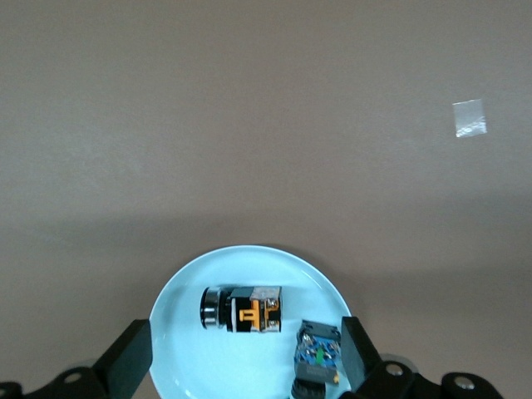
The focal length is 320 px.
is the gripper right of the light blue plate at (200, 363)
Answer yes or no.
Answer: yes
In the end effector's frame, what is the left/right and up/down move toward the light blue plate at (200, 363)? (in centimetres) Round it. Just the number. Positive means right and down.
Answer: [-5, 10]
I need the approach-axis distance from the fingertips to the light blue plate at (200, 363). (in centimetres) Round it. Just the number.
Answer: 12
